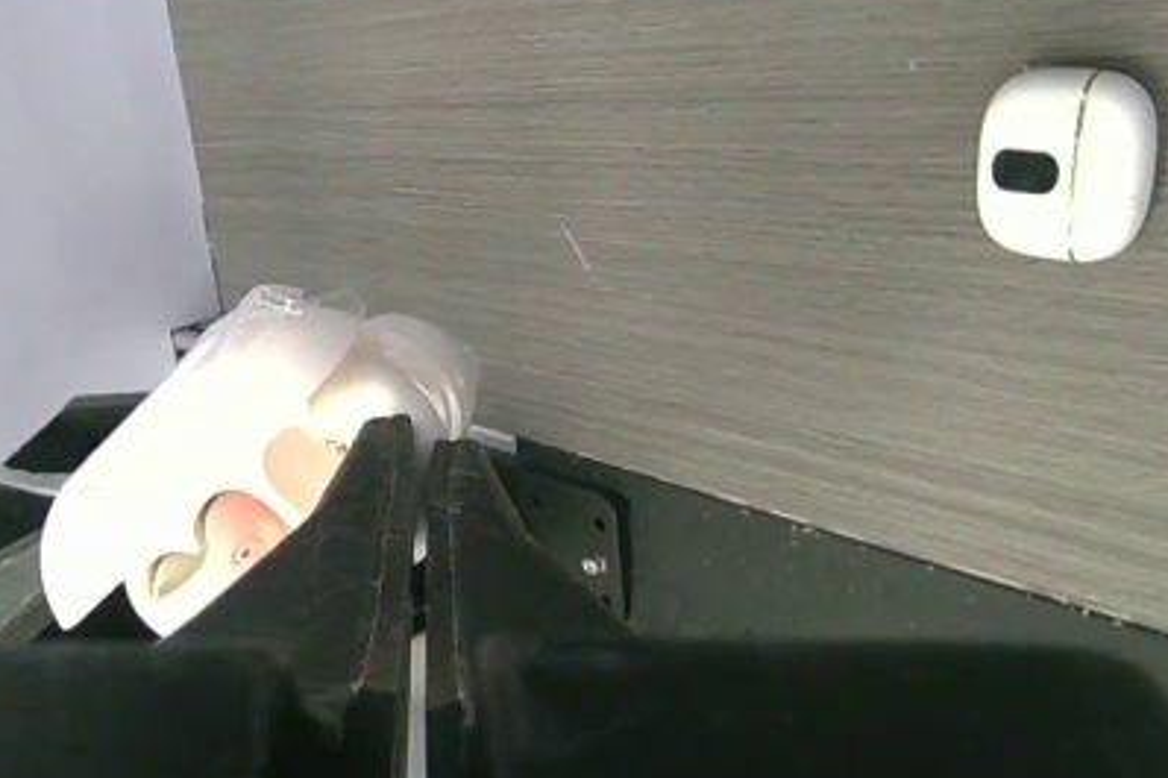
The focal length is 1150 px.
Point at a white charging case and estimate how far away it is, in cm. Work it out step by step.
Position in the image: (1069, 130)
Opposite edges: (1058, 258), (1075, 68)
Span in the image = √((1075 − 1058)² + (258 − 68)²) = 191 px
True span ≈ 5.2 cm
Depth = focal length × true span / span in the image = 1150 × 5.2 / 191 = 31.3 cm
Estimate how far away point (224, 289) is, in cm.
73.7
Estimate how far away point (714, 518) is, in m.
0.475
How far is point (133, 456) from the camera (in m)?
0.156
